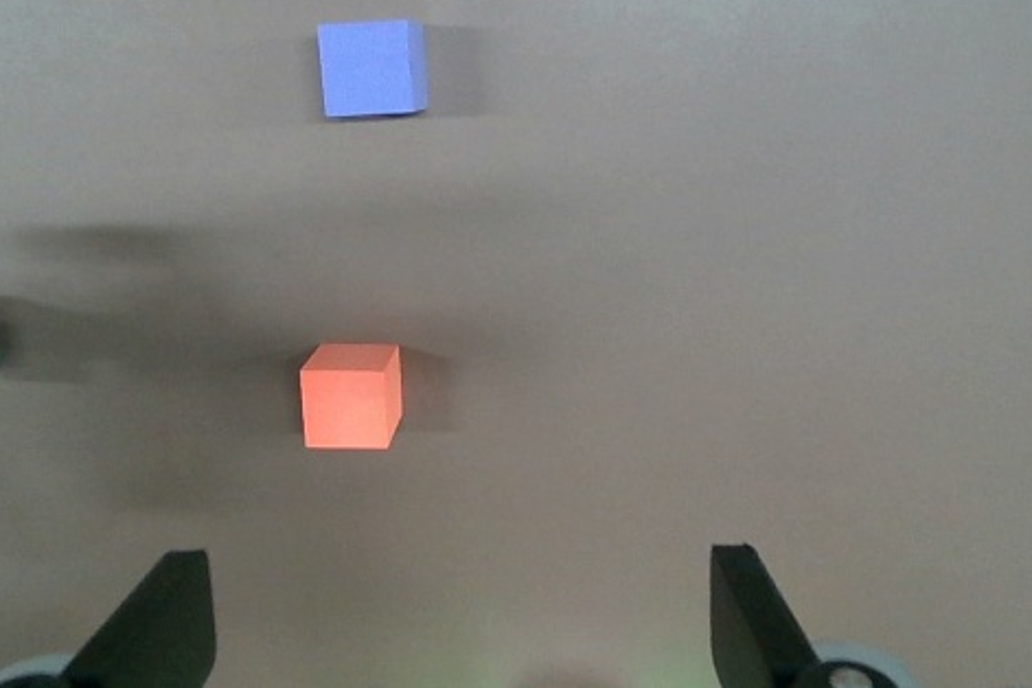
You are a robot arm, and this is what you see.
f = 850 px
Which image half, left or right, should the arm drop a lid in so it shares a side with the orange block @ <349, 382>? Return JSON.
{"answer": "left"}
Moving the orange block @ <349, 382> away from the photo's centre by pushing: which side is the pusher on, left or right? Return JSON.
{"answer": "right"}
If you convert top-origin pixel y to y-up coordinates using y' = height - y, which has the larger y', the blue block @ <373, 62> or the orange block @ <349, 382>? Return JSON.
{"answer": "the blue block"}
